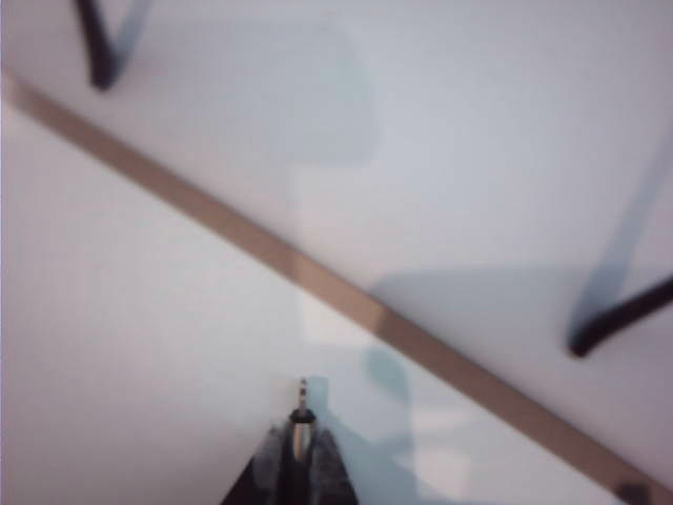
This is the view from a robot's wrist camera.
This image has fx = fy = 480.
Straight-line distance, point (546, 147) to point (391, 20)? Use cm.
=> 4.1
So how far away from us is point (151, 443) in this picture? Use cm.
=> 10.5
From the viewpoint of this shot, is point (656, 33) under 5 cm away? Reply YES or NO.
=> NO.
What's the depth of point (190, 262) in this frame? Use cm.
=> 10.9
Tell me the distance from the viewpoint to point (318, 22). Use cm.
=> 10.2
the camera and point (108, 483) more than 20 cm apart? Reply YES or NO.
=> NO.
